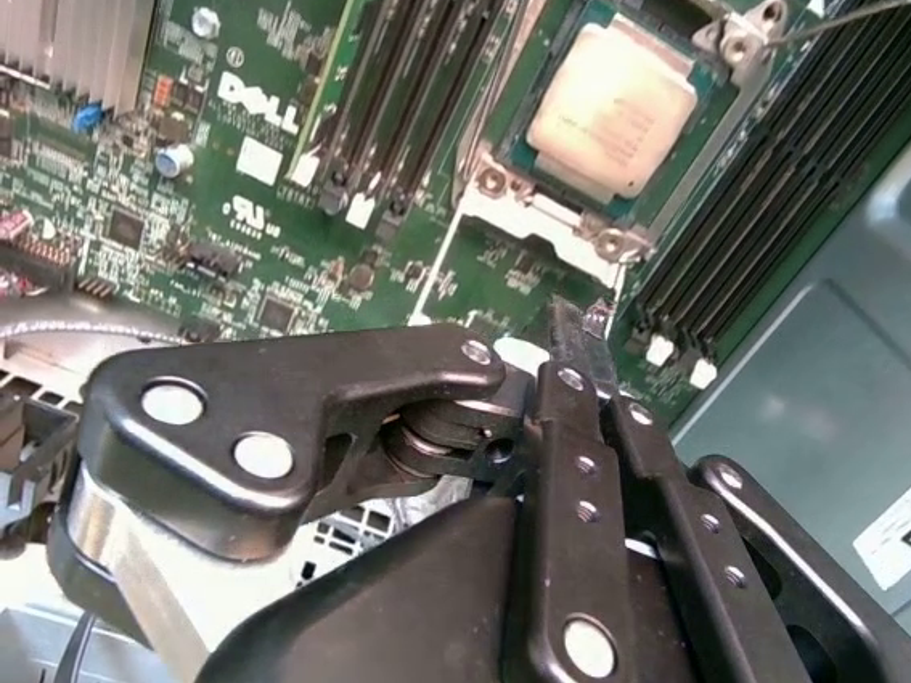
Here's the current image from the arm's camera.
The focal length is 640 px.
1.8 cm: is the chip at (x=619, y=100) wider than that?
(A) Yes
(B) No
(A) Yes
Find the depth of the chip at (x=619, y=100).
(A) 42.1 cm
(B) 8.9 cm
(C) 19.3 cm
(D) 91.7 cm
(C) 19.3 cm
